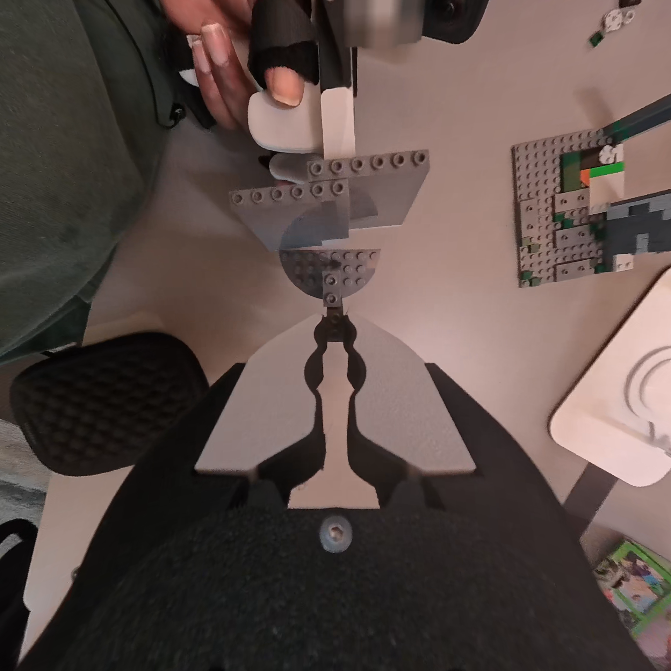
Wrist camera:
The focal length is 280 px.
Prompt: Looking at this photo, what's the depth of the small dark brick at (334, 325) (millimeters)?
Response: It's about 133 millimeters away.

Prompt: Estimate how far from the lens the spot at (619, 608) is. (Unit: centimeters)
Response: The depth is 32.6 centimeters.

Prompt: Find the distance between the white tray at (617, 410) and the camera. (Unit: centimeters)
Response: Depth: 31.1 centimeters.

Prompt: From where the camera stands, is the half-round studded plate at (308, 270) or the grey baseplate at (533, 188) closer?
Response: The half-round studded plate, I think.

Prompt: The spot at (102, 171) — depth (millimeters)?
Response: 175 millimeters or so.

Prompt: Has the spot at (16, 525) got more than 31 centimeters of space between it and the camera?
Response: Yep.

